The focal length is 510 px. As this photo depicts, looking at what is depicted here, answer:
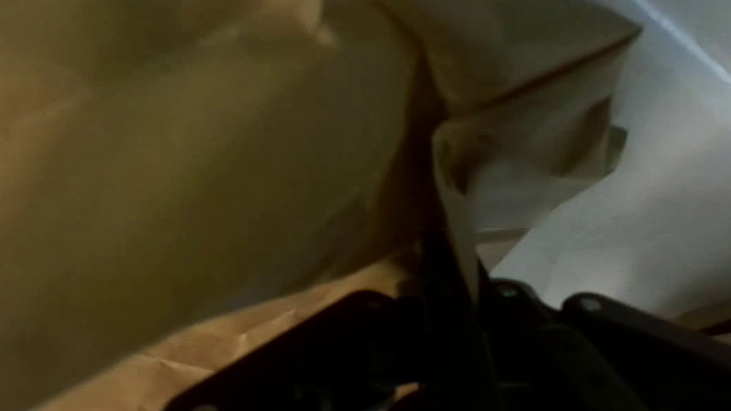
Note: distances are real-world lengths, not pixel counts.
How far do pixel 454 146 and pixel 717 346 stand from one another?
0.252 ft

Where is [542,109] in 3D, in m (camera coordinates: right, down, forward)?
(0.049, -0.027, 0.145)

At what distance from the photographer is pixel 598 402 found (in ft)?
0.270

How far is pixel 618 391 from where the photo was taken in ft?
0.281

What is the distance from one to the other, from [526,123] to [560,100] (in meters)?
0.011

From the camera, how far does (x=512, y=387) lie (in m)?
0.098

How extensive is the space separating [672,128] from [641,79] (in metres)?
0.026

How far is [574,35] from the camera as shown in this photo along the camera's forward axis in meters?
0.137

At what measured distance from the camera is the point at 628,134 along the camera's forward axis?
0.168 metres

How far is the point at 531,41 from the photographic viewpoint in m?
0.136

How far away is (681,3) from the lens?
132 mm

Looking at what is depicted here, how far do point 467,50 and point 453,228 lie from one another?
0.048m

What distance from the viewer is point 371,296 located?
12.1cm

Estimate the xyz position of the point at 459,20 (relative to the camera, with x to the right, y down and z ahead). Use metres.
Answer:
(0.024, -0.047, 0.132)

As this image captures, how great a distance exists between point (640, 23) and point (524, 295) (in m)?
0.078

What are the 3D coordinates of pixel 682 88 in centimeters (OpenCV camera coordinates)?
(9.3, -3.5, 15.4)

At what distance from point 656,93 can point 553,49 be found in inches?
1.62

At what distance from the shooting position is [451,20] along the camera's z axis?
5.18 inches
